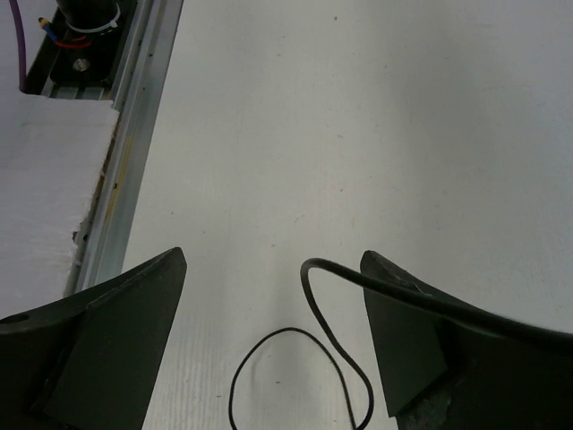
How distant is the spot at pixel (218, 330) from the spot at pixel (82, 338)?
A) 14.0 cm
B) 22.4 cm

B) 22.4 cm

Between the spot at pixel (404, 300) and the spot at pixel (142, 166), what's closest to the camera?
A) the spot at pixel (404, 300)
B) the spot at pixel (142, 166)

A) the spot at pixel (404, 300)

What is the distance between the camera and the spot at pixel (472, 120)?
A) 20.8 cm
B) 39.1 cm

B) 39.1 cm

